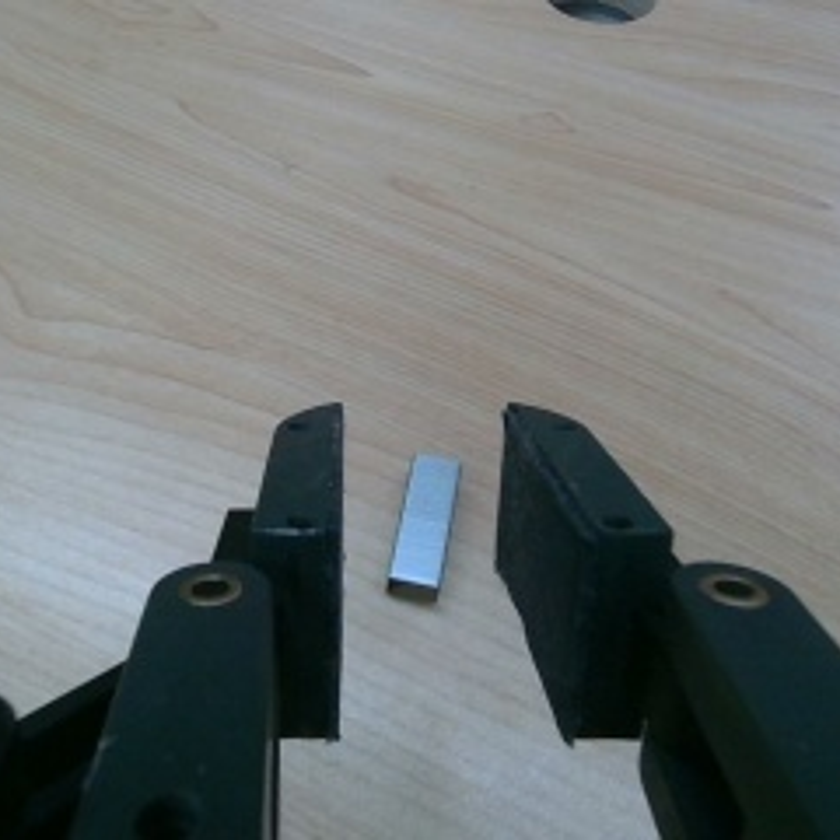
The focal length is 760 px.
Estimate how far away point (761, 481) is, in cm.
20.3
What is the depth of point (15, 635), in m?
0.180
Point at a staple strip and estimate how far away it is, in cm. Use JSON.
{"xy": [425, 526], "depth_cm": 18.6}
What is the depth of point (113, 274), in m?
0.243
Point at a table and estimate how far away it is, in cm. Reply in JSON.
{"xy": [54, 225], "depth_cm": 25.5}
